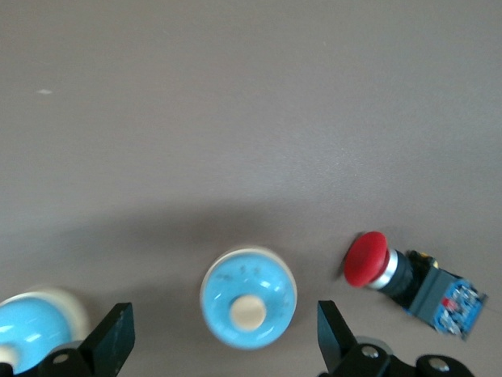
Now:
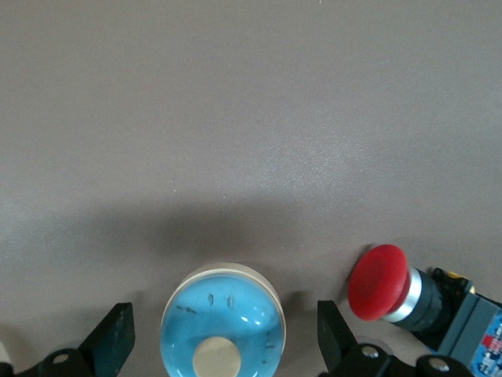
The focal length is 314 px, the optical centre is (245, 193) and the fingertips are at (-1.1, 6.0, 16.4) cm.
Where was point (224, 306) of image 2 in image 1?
[252, 275]
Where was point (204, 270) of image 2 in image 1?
[235, 250]
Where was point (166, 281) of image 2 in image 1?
[202, 260]
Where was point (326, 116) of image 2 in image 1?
[328, 133]
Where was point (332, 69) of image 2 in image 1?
[333, 96]
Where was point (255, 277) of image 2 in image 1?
[273, 255]
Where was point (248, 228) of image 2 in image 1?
[267, 219]
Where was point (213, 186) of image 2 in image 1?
[240, 186]
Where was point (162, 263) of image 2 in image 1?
[199, 247]
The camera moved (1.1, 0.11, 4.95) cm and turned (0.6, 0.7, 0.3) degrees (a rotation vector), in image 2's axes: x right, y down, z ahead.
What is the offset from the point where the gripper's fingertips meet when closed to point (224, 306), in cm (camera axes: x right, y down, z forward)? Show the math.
Match in image 1: (252, 275)
Lens distortion: small
Without the rotation = (252, 275) rotated by (-0.6, -0.7, -0.3) degrees = (249, 278)
Parallax in y = 278 - 306 = -28 px
Pixels from centre = 278 - 193 = 85 px
Depth = (focal length * move down - pixels from centre * move ahead) / parallax = (314 * 0.11 - 85 * 4.95) / (-28) = (34.54 - 420.75) / (-28) = -386.21 / (-28) = 13.8 cm
Right of the camera = (x - centre x) * depth / focal length = (224 - 245) * 13.8 / 314 = -0.9 cm
Down from the camera = (y - centre y) * depth / focal length = (306 - 193) * 13.8 / 314 = 5.0 cm
From the fingertips = (right, down, depth) - fingertips = (-0.9, 5.0, 13.8) - (-1.1, 6.0, 16.4) = (0.2, -1.0, -2.6) cm
Is that point where the fingertips would close? maybe
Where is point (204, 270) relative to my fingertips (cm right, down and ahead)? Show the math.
Match in image 1: (235, 250)
Lens distortion: small
Without the rotation = (235, 250) rotated by (-0.6, -0.7, -0.3) degrees = (231, 253)
Parallax in x = 231 - 204 = 27 px
Pixels from centre = 231 - 245 = -14 px
Depth = (focal length * move right - pixels from centre * move ahead) / parallax = (314 * 1.1 - (-14) * 4.95) / 27 = (345.4 - (-69.3)) / 27 = 414.7 / 27 = 15.4 cm
Right of the camera = (x - centre x) * depth / focal length = (204 - 245) * 15.4 / 314 = -2.0 cm
Down from the camera = (y - centre y) * depth / focal length = (270 - 193) * 15.4 / 314 = 3.8 cm
From the fingertips = (right, down, depth) - fingertips = (-2.0, 3.8, 15.4) - (-1.1, 6.0, 16.4) = (-0.9, -2.2, -1.0) cm
Is that point where the fingertips would close? no
